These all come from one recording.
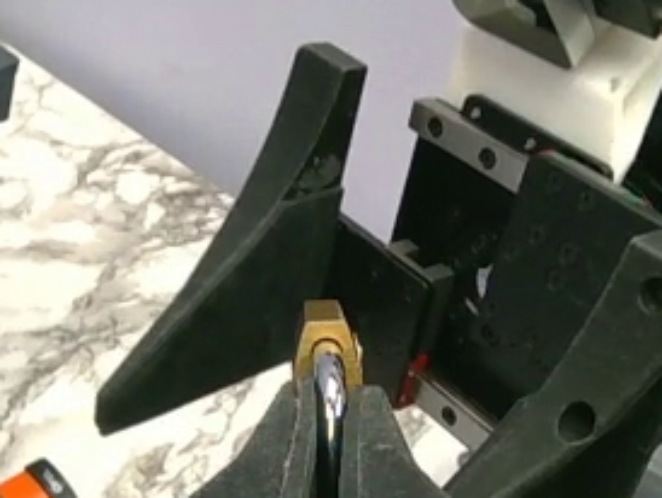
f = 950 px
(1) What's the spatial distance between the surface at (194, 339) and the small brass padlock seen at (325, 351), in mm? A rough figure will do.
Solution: About 109 mm, straight-line.
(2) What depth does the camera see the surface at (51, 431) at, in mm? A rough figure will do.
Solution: Roughly 727 mm from the viewpoint.
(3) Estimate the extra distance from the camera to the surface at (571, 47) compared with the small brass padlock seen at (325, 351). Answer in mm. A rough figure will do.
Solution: Around 62 mm, I think.
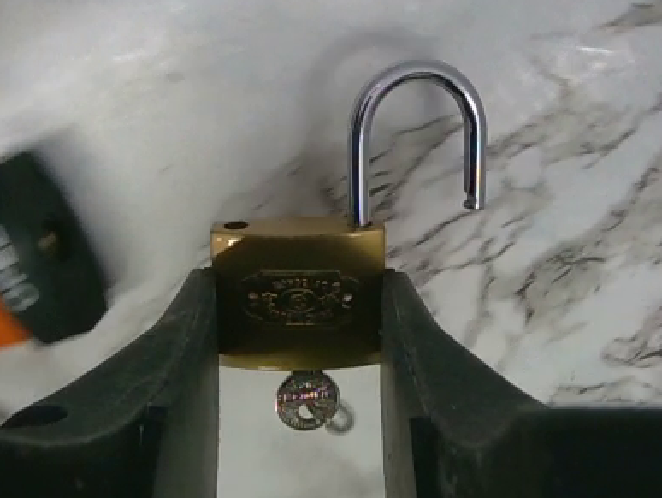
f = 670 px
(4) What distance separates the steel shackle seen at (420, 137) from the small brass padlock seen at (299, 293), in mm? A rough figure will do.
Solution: Around 58 mm, point to point.
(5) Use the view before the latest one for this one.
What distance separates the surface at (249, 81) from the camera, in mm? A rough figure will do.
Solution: 982 mm or so.
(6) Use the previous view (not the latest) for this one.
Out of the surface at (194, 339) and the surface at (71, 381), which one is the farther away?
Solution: The surface at (71, 381), it's more distant.
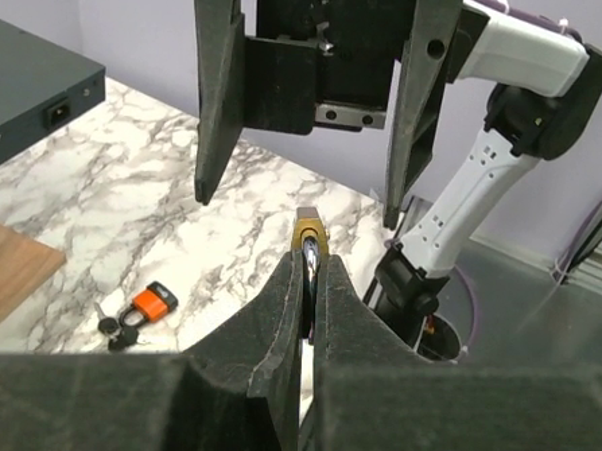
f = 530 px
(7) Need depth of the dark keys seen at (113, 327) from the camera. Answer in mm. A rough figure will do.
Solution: Close to 689 mm.
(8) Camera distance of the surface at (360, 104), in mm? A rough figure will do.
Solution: About 285 mm from the camera.
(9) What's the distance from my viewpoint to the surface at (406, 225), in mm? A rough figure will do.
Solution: Approximately 944 mm.
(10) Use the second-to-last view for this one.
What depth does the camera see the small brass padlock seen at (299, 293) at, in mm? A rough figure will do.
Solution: Its depth is about 129 mm.
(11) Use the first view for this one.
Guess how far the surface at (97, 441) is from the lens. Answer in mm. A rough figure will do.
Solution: 735 mm.
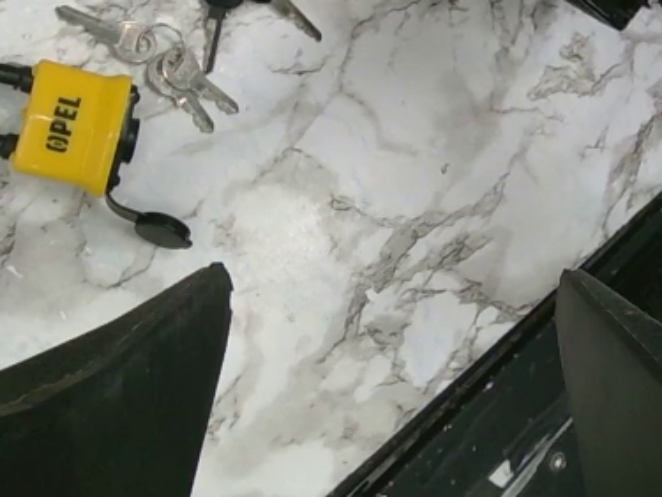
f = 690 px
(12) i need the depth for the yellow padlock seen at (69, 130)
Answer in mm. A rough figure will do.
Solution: 275 mm or so.
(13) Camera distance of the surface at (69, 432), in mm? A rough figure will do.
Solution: Looks like 91 mm.
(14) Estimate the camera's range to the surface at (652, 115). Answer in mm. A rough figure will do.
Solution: The surface at (652, 115) sits about 468 mm away.
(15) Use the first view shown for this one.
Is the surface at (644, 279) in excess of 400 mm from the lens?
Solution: no
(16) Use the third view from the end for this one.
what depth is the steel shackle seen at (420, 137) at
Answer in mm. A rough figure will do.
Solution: It's about 166 mm away.
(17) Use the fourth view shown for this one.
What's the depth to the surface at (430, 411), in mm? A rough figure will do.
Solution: The surface at (430, 411) sits about 392 mm away.
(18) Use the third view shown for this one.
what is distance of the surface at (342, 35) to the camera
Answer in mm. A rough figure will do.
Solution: I'd estimate 253 mm.
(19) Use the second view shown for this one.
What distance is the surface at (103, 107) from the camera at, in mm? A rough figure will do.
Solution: Close to 164 mm.
